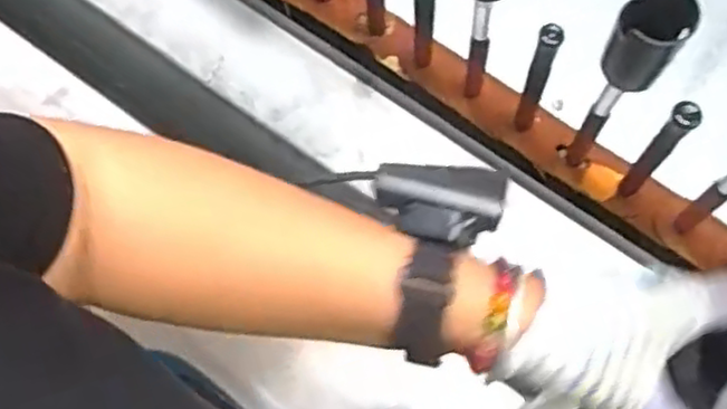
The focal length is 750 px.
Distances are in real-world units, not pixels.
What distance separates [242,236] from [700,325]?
0.230 meters

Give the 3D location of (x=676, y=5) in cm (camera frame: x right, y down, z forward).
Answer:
(17.9, -11.4, 42.1)

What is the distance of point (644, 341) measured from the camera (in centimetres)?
35.8

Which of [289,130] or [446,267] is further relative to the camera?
[289,130]

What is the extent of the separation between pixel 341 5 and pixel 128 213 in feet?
1.332

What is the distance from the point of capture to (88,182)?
0.353 m

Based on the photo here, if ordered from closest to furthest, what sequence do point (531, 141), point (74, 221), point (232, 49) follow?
point (74, 221) < point (531, 141) < point (232, 49)

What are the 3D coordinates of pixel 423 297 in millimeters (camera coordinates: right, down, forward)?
(30, 46, 371)

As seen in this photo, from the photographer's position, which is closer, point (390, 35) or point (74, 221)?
point (74, 221)

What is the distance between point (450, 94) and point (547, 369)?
35.5 cm

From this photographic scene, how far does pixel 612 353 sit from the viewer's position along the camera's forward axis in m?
0.359

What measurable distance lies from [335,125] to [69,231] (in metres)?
0.366

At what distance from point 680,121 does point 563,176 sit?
0.157m

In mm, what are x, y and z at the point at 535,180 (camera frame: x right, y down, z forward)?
(148, -21, 639)

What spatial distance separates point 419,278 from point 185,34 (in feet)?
1.525

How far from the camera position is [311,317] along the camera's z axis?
0.387 m

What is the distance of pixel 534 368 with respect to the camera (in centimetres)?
36.0

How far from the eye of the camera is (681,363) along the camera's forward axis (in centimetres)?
36.2

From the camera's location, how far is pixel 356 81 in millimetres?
700

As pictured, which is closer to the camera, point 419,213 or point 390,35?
point 419,213

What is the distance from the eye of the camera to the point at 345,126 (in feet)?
2.236

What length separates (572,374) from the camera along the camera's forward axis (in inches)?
14.14

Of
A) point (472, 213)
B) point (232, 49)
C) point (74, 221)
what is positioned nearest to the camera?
point (74, 221)
